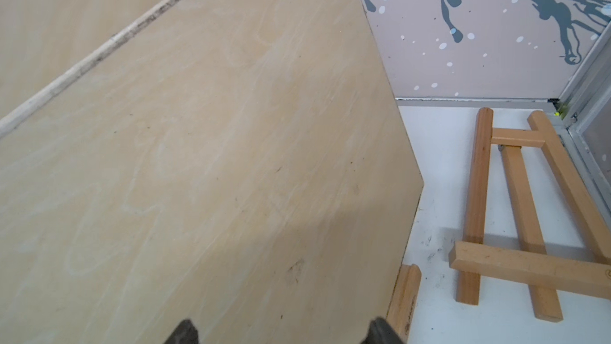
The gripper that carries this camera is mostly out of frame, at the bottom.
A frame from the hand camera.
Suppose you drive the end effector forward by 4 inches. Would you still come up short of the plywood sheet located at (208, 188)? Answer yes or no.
no
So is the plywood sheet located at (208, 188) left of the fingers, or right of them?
For the plywood sheet located at (208, 188), it's left.
